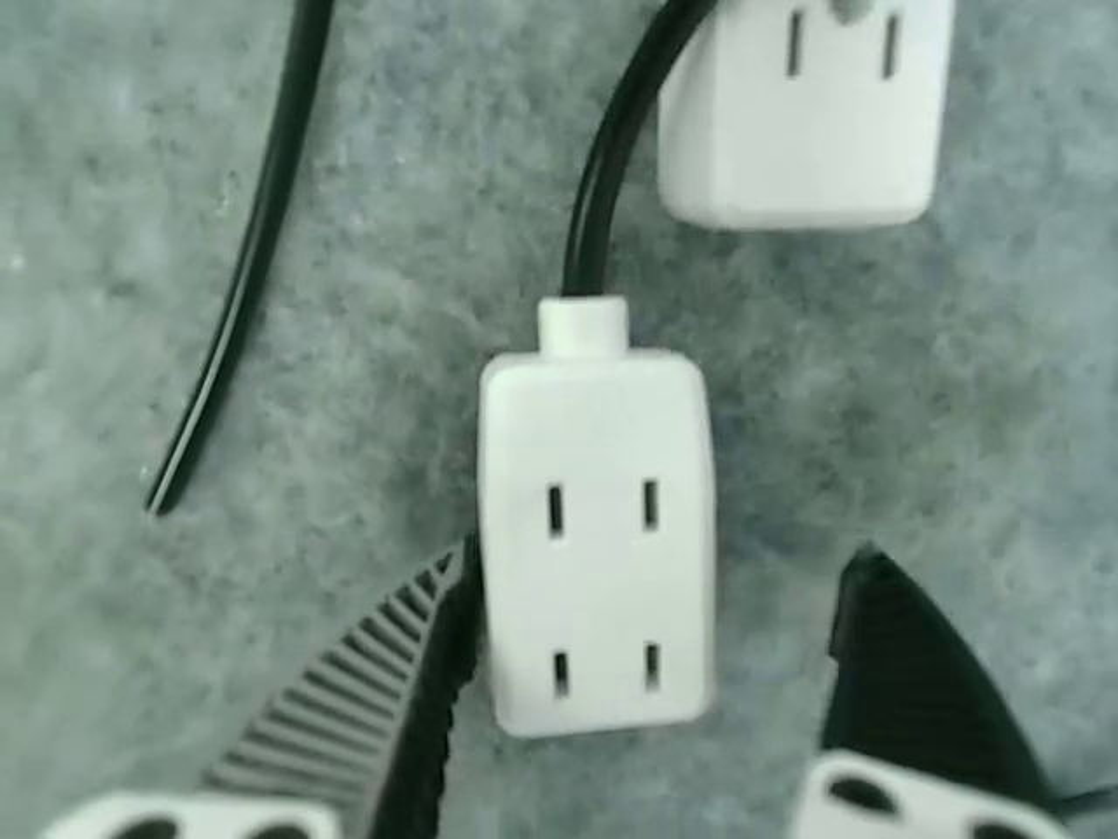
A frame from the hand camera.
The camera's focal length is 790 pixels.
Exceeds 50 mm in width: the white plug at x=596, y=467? No
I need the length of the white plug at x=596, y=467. 55 mm
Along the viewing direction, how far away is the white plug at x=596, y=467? 97 mm
